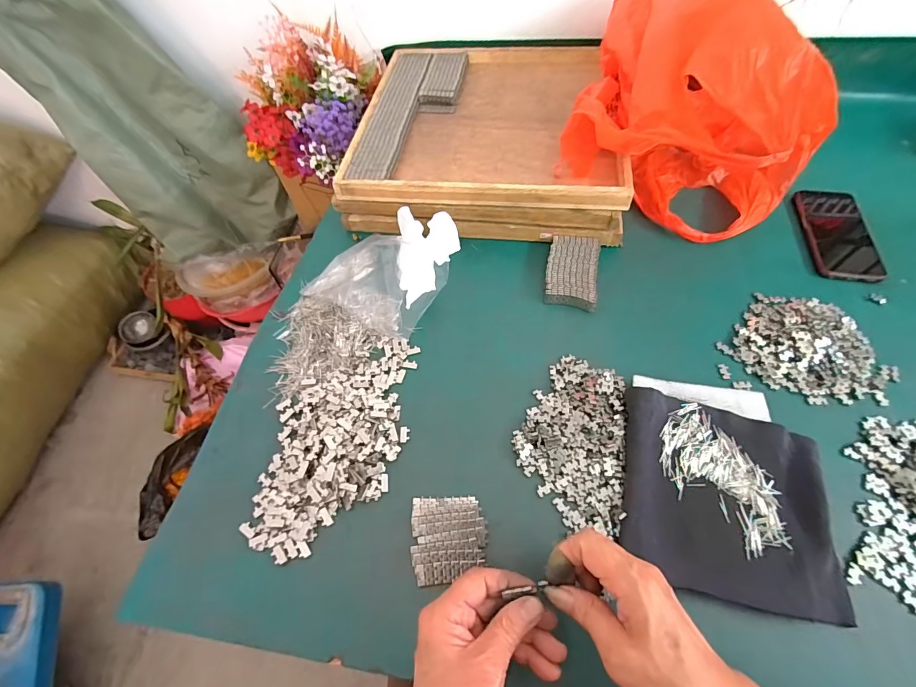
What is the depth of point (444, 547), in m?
0.373
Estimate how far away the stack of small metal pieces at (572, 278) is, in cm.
54.0
